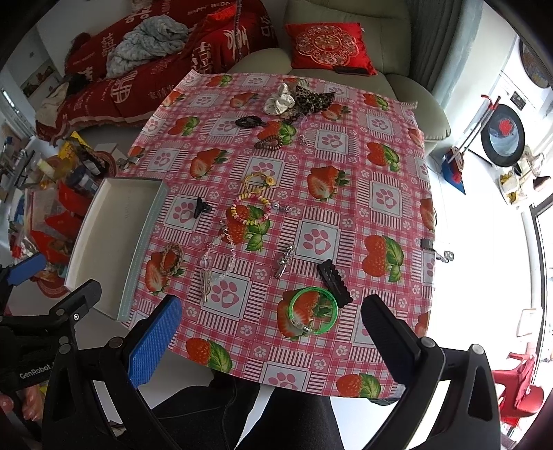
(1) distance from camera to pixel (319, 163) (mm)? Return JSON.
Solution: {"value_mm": 412}
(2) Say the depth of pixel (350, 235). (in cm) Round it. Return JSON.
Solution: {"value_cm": 35}
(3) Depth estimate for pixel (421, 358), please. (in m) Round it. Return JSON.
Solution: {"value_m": 0.06}
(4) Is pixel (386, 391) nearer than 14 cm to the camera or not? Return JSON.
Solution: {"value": false}
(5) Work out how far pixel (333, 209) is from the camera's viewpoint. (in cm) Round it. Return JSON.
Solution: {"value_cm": 37}
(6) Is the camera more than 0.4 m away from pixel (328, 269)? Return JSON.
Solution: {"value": false}
